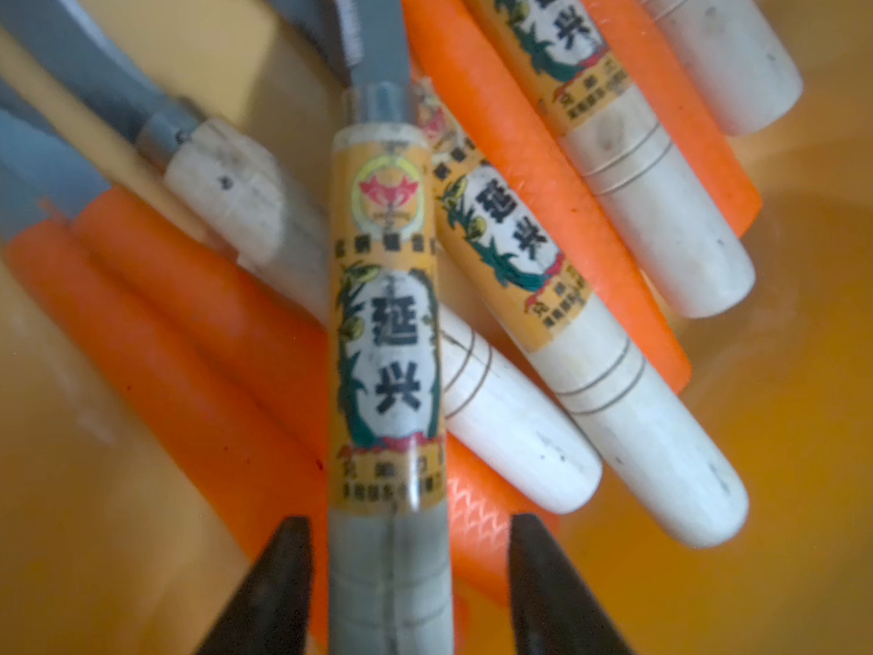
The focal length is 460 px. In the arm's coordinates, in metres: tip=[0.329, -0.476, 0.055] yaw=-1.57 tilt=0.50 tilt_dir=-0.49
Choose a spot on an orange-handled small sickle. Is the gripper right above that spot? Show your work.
Orange-handled small sickle: pixel (454, 52)
Spot straight below the gripper: (407, 530)
Error right in the image ~ 0.019 m
Error up in the image ~ 0.104 m
Image right, in the arm's axes = (cos(yaw), sin(yaw)) = (cos(-1.57), sin(-1.57)) = (0.001, -1.000)
Image up, in the arm's axes = (-sin(yaw), cos(yaw)) = (1.000, 0.001)
Move = error right * image right + error up * image up = 0.019 * (0.001, -1.000) + 0.104 * (1.000, 0.001) = (0.104, -0.019) m
Goal = tip + move = (0.329, -0.476) + (0.104, -0.019) = (0.433, -0.495) m
Distance to move = sqrt(0.104**2 + (-0.019)**2) = 0.106 m
Lined up (within 0.02 m)? 0.106 >= 0.02, so no
